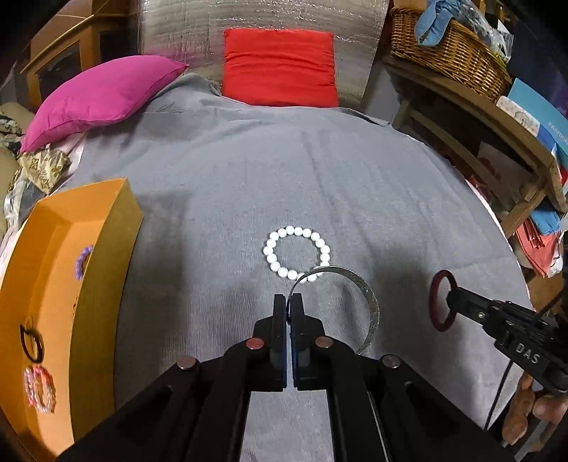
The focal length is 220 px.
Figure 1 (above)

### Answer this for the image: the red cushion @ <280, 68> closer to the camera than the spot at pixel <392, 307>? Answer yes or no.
No

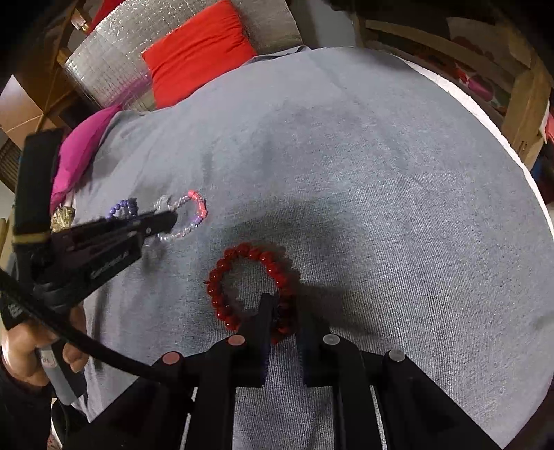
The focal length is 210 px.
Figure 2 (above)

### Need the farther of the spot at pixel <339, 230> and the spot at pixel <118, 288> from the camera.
The spot at pixel <118, 288>

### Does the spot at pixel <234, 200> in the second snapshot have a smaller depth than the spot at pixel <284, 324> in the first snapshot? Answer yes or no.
No

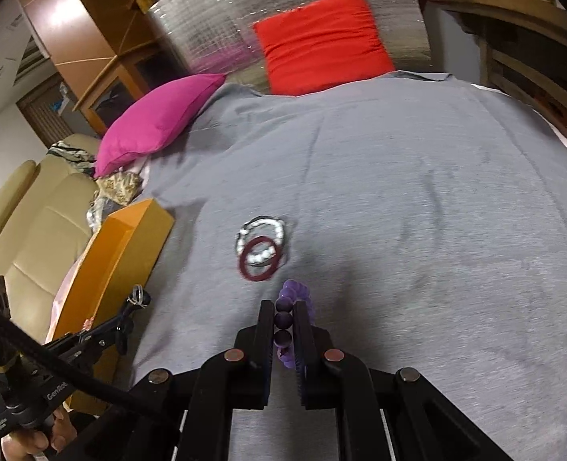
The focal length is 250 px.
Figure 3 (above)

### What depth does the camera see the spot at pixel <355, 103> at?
Approx. 17.2 inches

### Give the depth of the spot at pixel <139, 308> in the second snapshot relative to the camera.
Approx. 6.4 inches

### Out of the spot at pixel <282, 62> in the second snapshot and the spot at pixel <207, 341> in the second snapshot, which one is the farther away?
The spot at pixel <282, 62> in the second snapshot

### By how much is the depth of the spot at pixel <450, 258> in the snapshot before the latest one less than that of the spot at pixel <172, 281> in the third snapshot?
8.5 inches

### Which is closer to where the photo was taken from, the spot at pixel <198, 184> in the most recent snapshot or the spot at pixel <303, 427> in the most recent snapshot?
The spot at pixel <303, 427> in the most recent snapshot

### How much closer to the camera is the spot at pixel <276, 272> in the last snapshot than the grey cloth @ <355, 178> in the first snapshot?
2.6 inches

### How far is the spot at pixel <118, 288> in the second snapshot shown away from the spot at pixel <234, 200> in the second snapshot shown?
Approx. 6.6 inches

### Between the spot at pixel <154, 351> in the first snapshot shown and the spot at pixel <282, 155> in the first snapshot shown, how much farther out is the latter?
Approx. 7.3 inches

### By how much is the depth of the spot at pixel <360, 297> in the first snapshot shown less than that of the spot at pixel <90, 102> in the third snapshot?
21.6 inches

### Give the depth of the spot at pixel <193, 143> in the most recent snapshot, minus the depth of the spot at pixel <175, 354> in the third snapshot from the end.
16.8 inches

